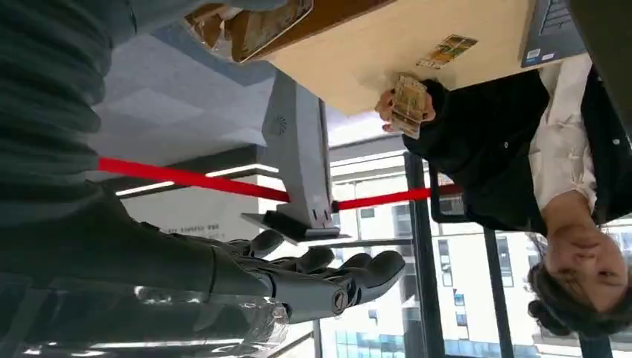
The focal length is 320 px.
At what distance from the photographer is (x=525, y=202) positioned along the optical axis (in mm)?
829

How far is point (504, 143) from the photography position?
0.812 meters

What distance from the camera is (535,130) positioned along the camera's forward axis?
0.811 meters

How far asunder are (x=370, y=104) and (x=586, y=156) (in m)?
0.565

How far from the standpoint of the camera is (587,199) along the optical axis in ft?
2.552

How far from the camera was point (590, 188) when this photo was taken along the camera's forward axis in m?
0.783

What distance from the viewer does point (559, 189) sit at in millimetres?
794

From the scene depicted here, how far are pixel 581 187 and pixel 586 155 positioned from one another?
8.2 centimetres

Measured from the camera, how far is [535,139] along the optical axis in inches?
31.92

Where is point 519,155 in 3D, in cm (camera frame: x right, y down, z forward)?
(51.9, -6.5, 81.6)

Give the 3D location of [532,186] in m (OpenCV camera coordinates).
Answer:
(0.554, 0.014, 0.820)

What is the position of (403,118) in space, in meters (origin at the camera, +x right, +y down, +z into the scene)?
(0.158, -0.113, 0.584)

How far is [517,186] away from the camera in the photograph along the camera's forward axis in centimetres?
83.0

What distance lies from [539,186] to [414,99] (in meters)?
0.475

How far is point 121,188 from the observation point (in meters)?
4.649
